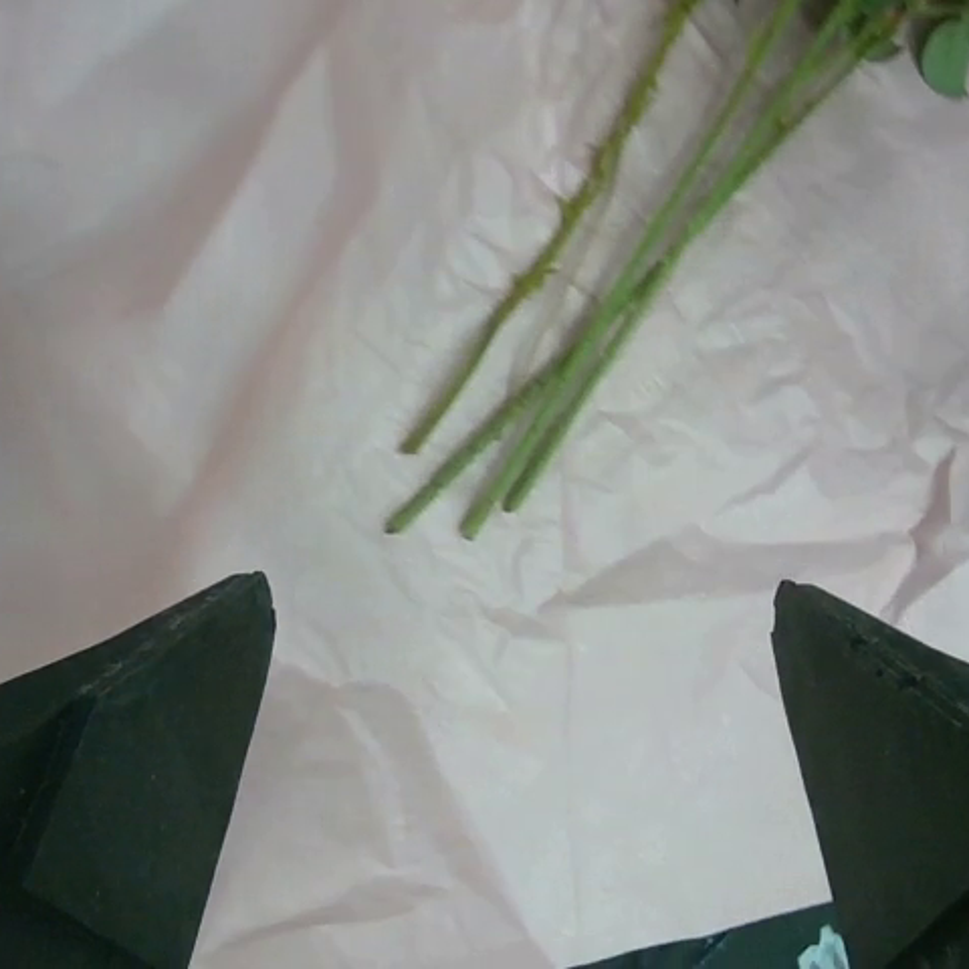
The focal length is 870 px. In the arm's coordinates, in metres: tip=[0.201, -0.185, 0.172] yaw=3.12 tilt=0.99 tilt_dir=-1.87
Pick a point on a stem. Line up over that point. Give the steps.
Stem: at (608, 156)
Going straight down, the gripper lands at: (345, 570)
Error right in the picture ≈ 0.099 m
Error up in the picture ≈ 0.158 m
Picture right, in the arm's axes = (cos(yaw), sin(yaw)) = (cos(3.12), sin(3.12)) = (-1.000, 0.022)
Picture up, in the arm's axes = (-sin(yaw), cos(yaw)) = (-0.022, -1.000)
Move = error right × picture right + error up × picture up = 0.099 × (-1.000, 0.022) + 0.158 × (-0.022, -1.000) = (-0.102, -0.156) m
New position = tip + move = (0.201, -0.185) + (-0.102, -0.156) = (0.099, -0.341) m
Length of the move = √((-0.102)² + (-0.156)²) = 0.186 m
Lined up before the move (within 0.02 m)? 0.186 ≥ 0.02, so no
